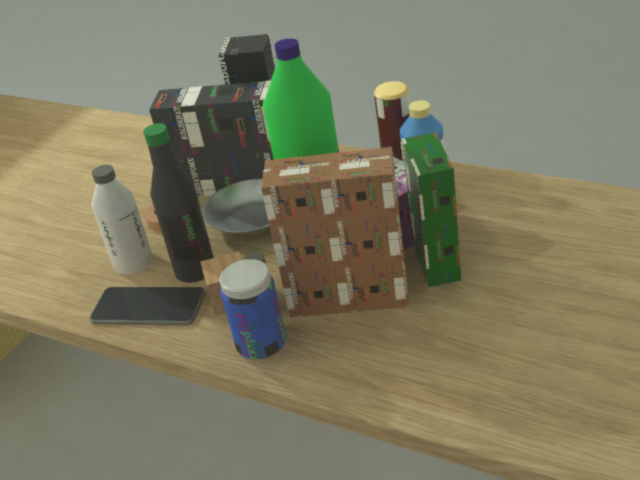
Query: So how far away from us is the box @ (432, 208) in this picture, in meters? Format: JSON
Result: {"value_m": 1.12}
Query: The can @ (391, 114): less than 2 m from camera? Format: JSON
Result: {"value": true}
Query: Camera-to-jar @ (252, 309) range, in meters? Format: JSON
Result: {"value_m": 1.08}
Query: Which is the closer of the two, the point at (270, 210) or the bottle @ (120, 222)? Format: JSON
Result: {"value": "point at (270, 210)"}
